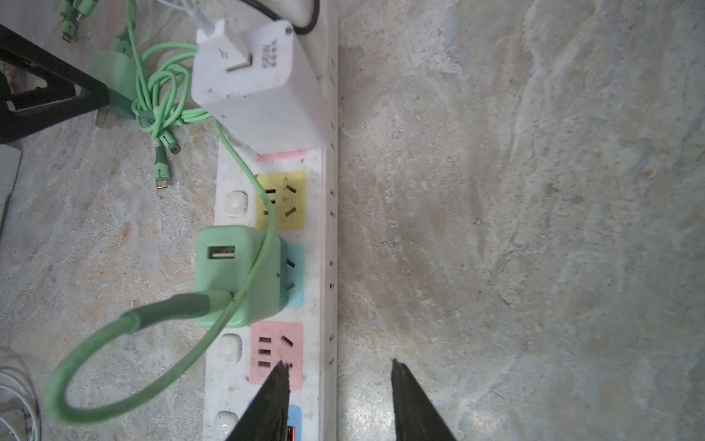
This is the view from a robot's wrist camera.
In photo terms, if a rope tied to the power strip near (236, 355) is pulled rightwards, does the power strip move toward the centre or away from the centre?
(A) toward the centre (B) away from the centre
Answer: (A) toward the centre
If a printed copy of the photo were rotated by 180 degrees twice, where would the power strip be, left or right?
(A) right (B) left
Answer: (B) left
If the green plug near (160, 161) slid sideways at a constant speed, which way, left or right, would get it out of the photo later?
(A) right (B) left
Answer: (A) right
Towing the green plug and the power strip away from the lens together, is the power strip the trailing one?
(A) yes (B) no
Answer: (A) yes
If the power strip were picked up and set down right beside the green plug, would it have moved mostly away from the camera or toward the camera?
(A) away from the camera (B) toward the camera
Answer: (A) away from the camera
